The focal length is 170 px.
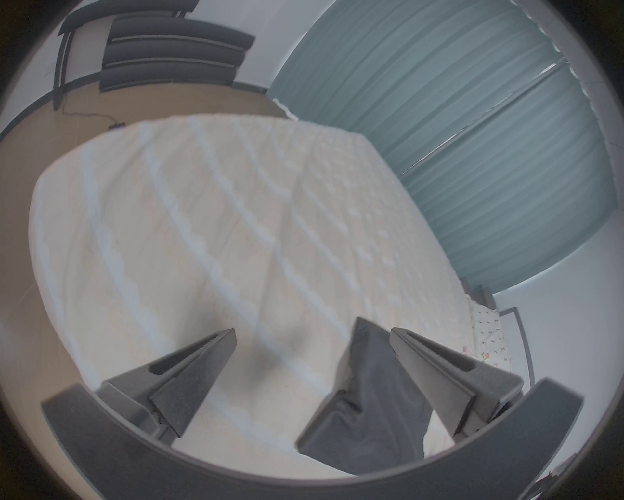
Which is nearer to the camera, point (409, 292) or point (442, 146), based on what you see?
point (409, 292)

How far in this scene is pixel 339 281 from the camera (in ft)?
0.821

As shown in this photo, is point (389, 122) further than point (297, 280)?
Yes

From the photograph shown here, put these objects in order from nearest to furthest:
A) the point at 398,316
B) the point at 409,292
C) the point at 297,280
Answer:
1. the point at 297,280
2. the point at 398,316
3. the point at 409,292

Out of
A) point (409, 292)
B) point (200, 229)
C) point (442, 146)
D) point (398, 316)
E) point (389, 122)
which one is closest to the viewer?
point (200, 229)

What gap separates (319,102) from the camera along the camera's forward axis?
1.295m

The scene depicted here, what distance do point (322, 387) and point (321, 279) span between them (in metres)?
0.136

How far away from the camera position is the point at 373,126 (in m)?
1.214

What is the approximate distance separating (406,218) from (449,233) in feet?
3.526

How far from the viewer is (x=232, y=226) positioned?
180 millimetres

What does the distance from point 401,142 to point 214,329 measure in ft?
5.419

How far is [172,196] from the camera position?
0.467 ft

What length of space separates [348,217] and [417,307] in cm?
30.8

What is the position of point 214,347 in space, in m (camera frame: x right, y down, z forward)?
(-0.048, 0.048, 0.070)

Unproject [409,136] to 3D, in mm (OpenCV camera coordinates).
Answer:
(804, -933, 1110)

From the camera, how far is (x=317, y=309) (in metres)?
0.206

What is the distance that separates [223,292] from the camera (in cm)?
14.7

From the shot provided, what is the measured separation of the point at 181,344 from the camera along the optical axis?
0.344 feet

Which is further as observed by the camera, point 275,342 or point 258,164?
point 258,164

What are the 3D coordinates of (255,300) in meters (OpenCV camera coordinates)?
(-0.057, 0.052, 0.163)

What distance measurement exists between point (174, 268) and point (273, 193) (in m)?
0.167

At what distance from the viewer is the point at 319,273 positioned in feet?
0.767

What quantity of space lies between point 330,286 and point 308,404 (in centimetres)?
15.0
